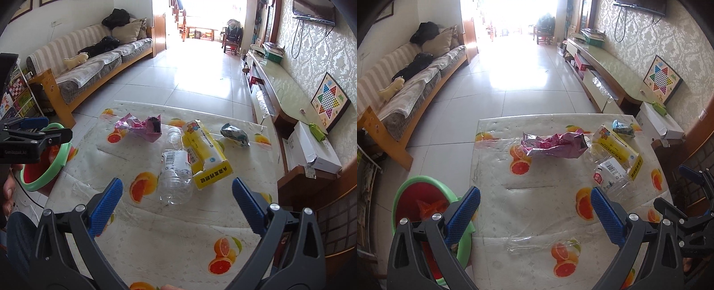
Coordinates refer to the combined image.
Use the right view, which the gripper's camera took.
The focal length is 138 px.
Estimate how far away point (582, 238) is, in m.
0.21
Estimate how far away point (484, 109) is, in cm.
105.5
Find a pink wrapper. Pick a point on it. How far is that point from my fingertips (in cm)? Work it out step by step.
Where the fingertips would meet: pixel (535, 186), depth: about 13.1 cm
Pink wrapper: pixel (553, 145), depth: about 29.3 cm
Ahead = object depth - fingertip depth = 29.3 - 13.1 = 16.2 cm
Right of the fingertips: about 3.9 cm
Down from the fingertips: about -4.5 cm
Distance = sqrt(ahead^2 + right^2 + down^2) = sqrt(16.2^2 + 3.9^2 + (-4.5)^2) = 17.3 cm
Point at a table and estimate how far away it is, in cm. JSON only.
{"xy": [535, 223], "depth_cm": 22.9}
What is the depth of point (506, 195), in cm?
25.6
